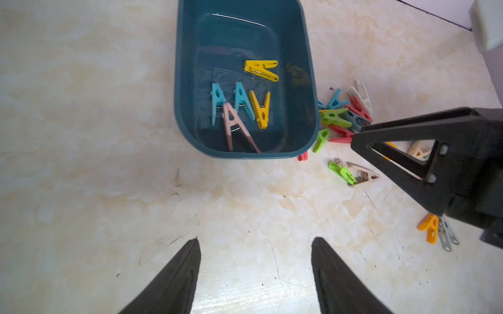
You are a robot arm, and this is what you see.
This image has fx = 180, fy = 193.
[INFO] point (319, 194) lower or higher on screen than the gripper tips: higher
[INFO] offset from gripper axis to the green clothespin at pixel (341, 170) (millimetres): right by 129 and down by 50
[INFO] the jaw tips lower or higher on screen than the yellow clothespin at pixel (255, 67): lower
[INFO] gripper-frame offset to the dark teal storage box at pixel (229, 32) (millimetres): left by 36, up by 121 and forward by 266
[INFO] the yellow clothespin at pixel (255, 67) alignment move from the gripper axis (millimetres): right by 5 and up by 75
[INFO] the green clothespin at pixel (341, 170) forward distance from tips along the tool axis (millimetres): 154
